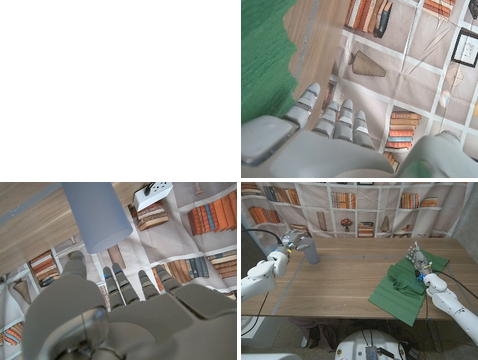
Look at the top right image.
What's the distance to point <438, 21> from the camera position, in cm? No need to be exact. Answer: 55 centimetres.
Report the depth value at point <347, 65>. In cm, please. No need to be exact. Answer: 53 centimetres.
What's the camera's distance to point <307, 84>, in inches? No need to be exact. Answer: 12 inches.
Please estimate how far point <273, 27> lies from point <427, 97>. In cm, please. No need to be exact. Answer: 51 centimetres.
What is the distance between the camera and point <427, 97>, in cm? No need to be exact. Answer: 54 centimetres.
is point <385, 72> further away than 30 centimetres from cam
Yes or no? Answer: Yes.
